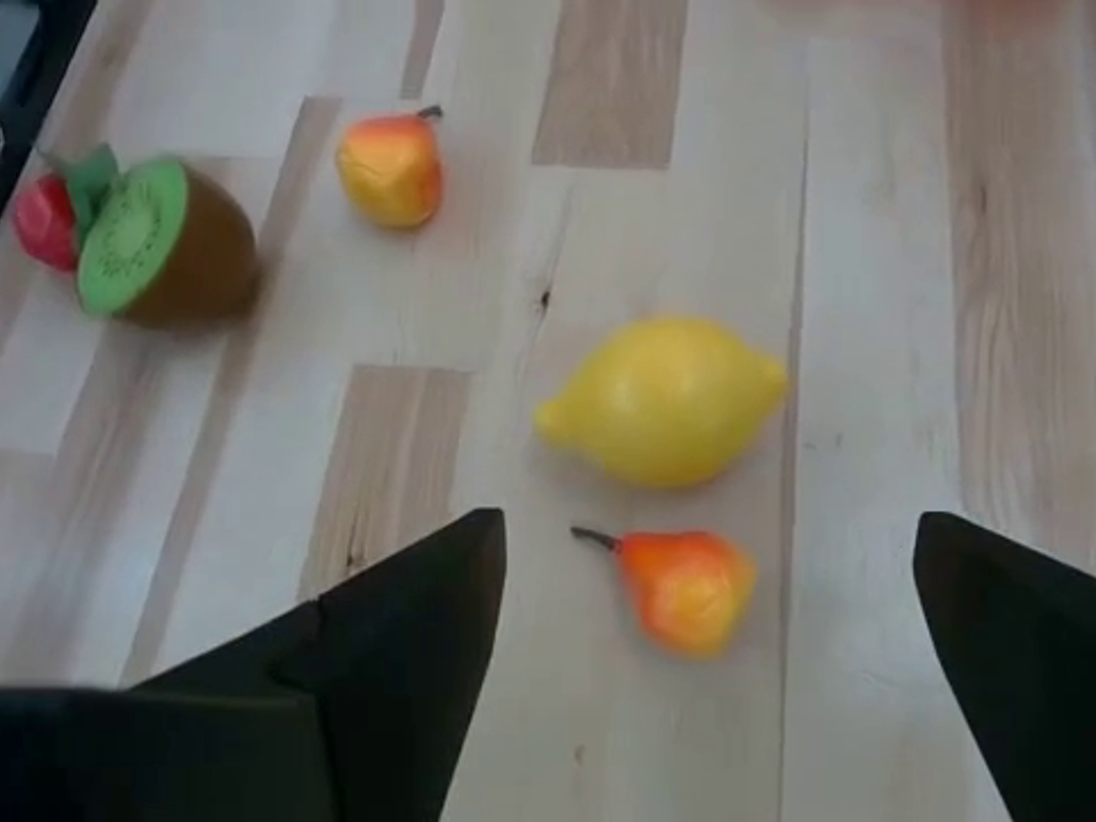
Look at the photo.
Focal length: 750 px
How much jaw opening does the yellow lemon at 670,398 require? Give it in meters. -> 0.045 meters
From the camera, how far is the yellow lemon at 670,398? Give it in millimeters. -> 176 millimeters
